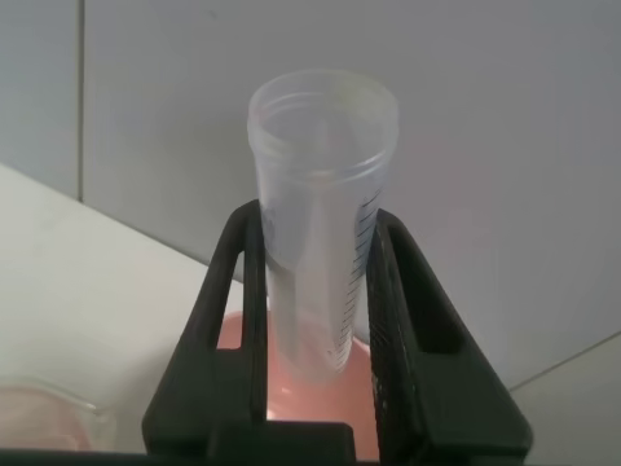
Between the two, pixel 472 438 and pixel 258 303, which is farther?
pixel 258 303

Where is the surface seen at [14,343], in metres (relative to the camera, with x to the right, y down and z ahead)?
(-0.189, 0.071, 0.252)

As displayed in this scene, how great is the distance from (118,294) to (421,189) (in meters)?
0.225

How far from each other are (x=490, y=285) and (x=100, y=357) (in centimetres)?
26.9

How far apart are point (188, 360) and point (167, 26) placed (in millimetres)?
215

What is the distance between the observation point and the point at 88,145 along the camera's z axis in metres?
0.297

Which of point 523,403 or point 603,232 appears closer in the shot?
point 603,232

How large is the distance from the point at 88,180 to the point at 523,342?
1.175ft

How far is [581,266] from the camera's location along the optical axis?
27.1cm

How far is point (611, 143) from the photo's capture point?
22.0 cm

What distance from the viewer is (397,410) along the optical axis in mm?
79

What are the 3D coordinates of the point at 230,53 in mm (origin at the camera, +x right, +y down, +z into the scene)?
(-45, -100, 232)

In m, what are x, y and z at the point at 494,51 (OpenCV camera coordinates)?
(0.086, -0.085, 0.204)

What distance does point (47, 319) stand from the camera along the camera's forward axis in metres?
0.270

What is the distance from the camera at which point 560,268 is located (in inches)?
10.85

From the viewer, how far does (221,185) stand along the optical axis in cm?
29.3

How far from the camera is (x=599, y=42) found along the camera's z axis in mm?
193

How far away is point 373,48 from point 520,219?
134 millimetres

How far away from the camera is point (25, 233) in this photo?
0.990 feet

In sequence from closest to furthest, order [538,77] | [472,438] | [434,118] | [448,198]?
[472,438]
[538,77]
[434,118]
[448,198]

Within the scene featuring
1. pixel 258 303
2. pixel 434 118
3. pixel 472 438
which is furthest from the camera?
pixel 434 118

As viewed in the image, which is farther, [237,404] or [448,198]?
[448,198]

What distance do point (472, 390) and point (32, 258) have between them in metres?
0.320
